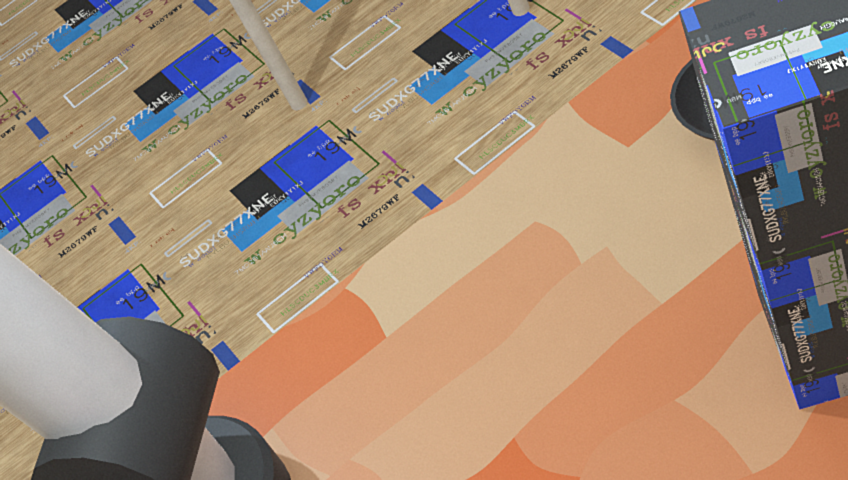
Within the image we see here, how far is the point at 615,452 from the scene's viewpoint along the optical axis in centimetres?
74.1

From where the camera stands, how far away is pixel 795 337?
67.6 centimetres

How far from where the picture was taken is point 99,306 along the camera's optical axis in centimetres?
215.8

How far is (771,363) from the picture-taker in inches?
29.26

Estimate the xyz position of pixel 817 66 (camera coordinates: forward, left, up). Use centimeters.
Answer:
(57.5, -15.6, 6.9)

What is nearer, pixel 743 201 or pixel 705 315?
pixel 743 201

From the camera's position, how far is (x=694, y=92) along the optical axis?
0.87m

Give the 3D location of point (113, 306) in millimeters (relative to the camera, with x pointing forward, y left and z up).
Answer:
(2148, 461, -99)

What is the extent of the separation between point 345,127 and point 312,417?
143.1 cm

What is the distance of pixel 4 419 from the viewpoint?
2075 millimetres

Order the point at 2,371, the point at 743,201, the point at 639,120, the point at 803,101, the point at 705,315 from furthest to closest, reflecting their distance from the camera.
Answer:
the point at 639,120 → the point at 705,315 → the point at 2,371 → the point at 743,201 → the point at 803,101

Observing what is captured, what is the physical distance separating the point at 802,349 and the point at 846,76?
165 millimetres

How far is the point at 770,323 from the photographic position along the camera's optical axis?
2.390ft

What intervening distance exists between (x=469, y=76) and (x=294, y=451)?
144.7cm

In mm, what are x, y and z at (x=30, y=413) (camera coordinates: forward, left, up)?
(674, 183, -81)

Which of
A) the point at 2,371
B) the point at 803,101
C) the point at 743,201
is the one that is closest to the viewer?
the point at 803,101

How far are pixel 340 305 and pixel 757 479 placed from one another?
0.920 feet

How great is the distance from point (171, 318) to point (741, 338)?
1.44 meters

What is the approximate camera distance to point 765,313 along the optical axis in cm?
75.1

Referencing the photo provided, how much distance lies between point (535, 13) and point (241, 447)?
1560 millimetres

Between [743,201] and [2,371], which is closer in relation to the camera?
[743,201]

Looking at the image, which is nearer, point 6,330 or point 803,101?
point 803,101

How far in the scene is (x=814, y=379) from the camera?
70.3 cm
